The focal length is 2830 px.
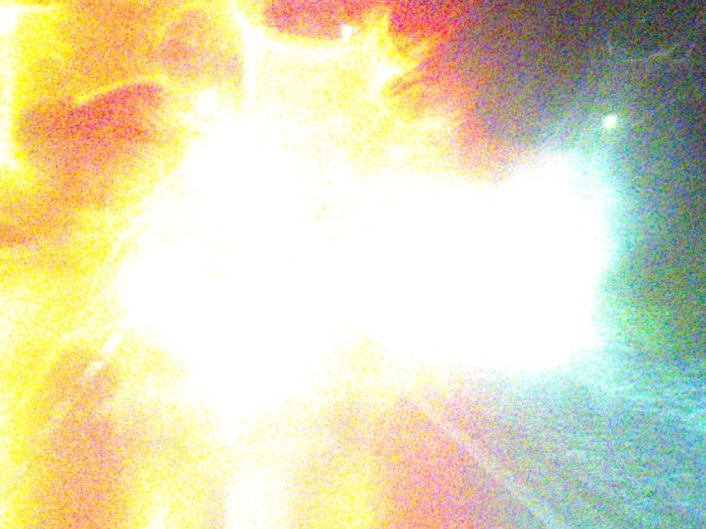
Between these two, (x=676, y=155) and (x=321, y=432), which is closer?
(x=321, y=432)

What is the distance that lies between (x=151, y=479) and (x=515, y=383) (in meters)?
12.4

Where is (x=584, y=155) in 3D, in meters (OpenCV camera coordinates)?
(2.59, -1.21, 31.75)

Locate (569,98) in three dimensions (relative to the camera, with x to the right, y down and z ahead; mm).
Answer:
(2415, -1838, 31658)

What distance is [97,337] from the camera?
19.9 metres

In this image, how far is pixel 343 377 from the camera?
19.9 meters

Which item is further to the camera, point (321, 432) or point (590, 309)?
point (590, 309)

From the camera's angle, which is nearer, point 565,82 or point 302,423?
point 302,423

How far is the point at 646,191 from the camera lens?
3163 centimetres

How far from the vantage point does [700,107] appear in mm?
31600

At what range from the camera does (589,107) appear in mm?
31651

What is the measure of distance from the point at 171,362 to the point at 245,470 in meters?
0.92

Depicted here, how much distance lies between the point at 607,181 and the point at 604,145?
1.32ft

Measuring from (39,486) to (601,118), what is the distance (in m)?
16.2

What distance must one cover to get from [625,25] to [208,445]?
13.1m

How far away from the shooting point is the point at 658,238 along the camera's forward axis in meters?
31.7

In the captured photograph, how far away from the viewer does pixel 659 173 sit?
31644 millimetres

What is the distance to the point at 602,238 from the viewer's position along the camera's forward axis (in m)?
31.7

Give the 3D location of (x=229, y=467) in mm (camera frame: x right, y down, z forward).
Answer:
(-869, 1417, 19893)

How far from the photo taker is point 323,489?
19925mm

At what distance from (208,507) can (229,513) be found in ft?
0.51
